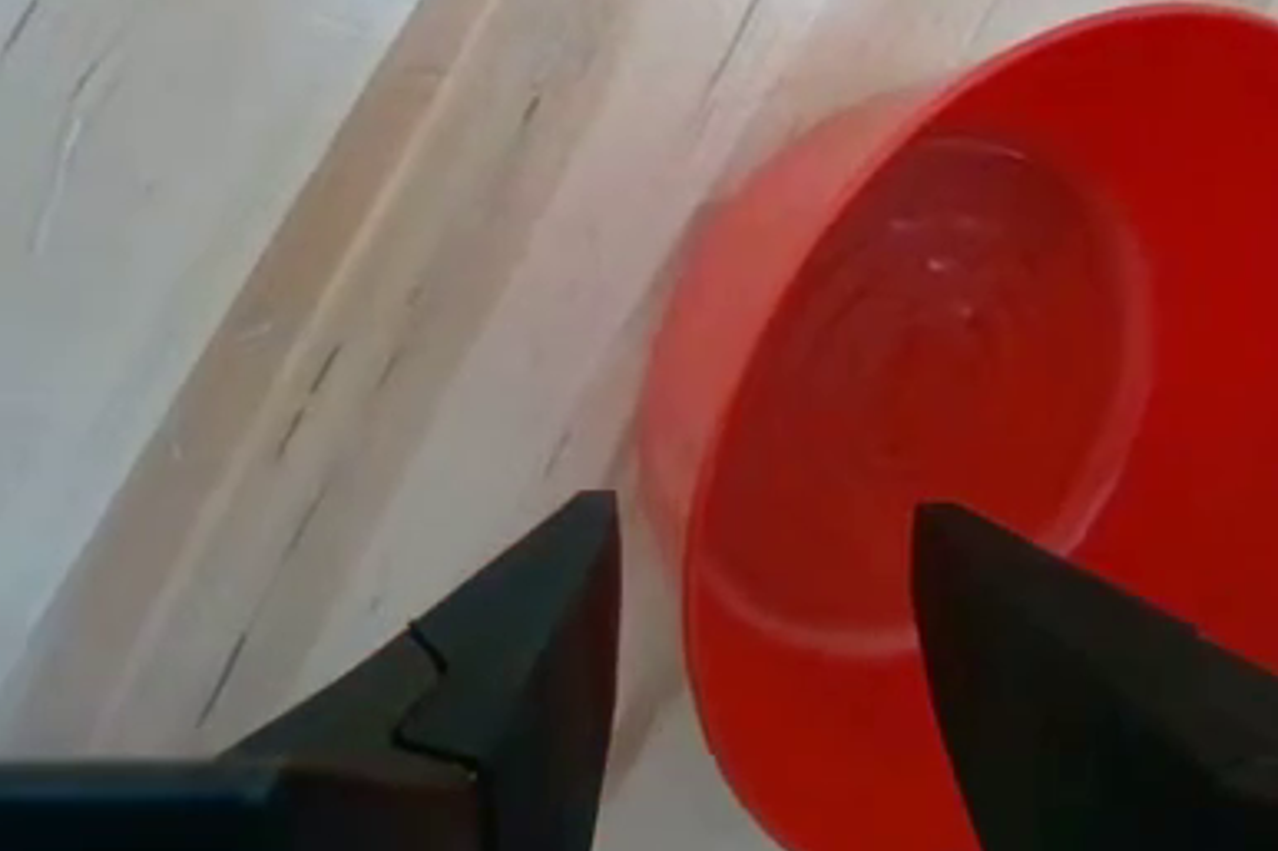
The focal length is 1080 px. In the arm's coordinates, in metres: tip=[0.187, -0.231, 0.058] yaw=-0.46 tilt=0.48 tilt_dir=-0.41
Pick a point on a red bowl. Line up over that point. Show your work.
Red bowl: at (1057, 412)
Where the gripper would land: (544, 360)
Error right in the image ~ 0.093 m
Error up in the image ~ -0.020 m
Image right, in the arm's axes = (cos(yaw), sin(yaw)) = (cos(-0.46), sin(-0.46)) = (0.896, -0.444)
Image up, in the arm's axes = (-sin(yaw), cos(yaw)) = (0.444, 0.896)
Move = error right * image right + error up * image up = 0.093 * (0.896, -0.444) + (-0.020) * (0.444, 0.896) = (0.074, -0.059) m
Goal = tip + move = (0.187, -0.231) + (0.074, -0.059) = (0.261, -0.290) m
Length of the move = sqrt(0.074**2 + (-0.059)**2) = 0.095 m
Lined up before the move (within 0.02 m)? 0.095 >= 0.02, so no
